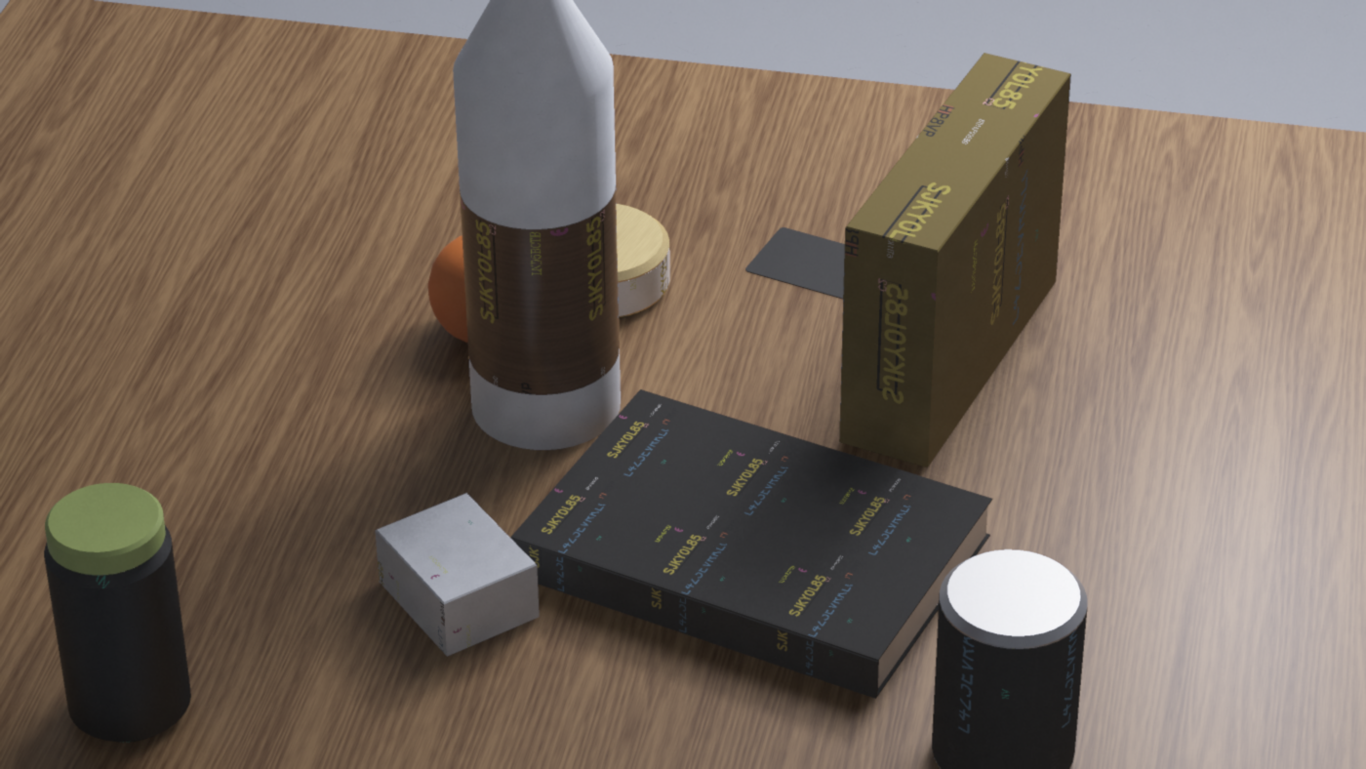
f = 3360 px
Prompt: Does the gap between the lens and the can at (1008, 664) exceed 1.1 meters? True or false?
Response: True.

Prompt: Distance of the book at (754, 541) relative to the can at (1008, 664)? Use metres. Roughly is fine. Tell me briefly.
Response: Straight-line distance, the can at (1008, 664) to the book at (754, 541): 0.2 meters.

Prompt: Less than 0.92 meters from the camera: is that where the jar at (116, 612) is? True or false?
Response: False.

